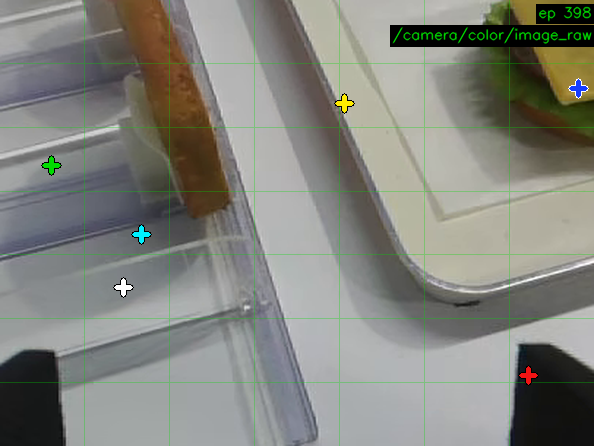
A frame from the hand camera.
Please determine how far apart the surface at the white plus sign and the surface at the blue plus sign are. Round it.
~22 centimetres

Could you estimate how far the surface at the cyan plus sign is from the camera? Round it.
~34 centimetres

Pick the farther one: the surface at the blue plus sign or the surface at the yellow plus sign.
the surface at the yellow plus sign

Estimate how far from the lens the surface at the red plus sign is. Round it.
~11 centimetres

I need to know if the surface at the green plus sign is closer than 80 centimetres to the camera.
yes

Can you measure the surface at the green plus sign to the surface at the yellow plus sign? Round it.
~15 centimetres

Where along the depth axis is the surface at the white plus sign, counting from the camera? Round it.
~32 centimetres

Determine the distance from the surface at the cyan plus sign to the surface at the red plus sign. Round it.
~25 centimetres

